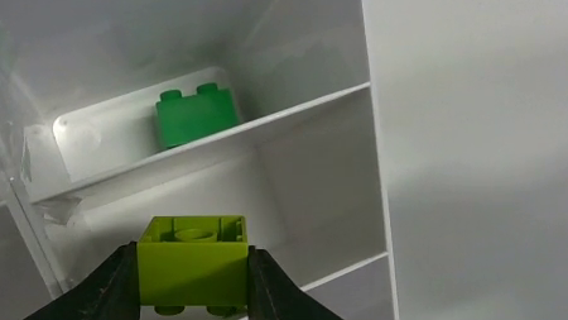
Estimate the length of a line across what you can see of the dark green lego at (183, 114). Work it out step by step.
Actual span ~ 3.3 cm
Edges: (155, 124), (232, 98)
Span in pixels = sqrt((232 - 155)**2 + (124 - 98)**2) = 81 px
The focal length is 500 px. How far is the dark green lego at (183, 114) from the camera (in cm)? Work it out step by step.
Distance = focal length * actual span / span in pixels = 500 * 3.3 / 81 = 20.4 cm
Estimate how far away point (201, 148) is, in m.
0.13
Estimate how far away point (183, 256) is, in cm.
13.8
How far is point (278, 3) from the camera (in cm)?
16.8
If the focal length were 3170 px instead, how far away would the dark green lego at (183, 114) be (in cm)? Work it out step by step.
Distance = focal length * actual span / span in pixels = 3170 * 3.3 / 81 = 129.1 cm
